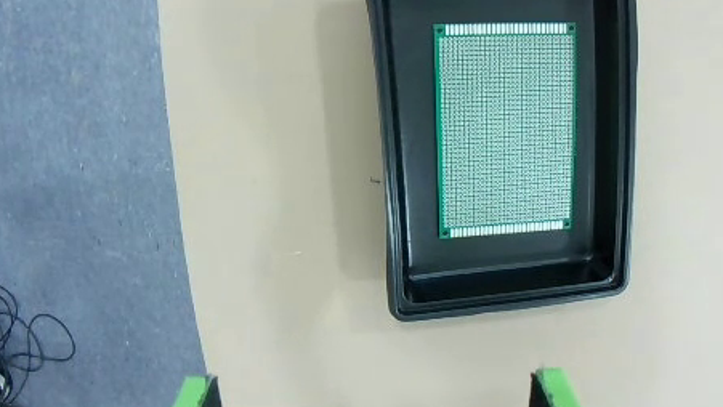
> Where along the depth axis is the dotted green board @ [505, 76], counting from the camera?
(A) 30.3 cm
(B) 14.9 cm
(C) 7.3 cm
A
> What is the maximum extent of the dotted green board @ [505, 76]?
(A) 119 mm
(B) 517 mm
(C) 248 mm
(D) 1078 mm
A
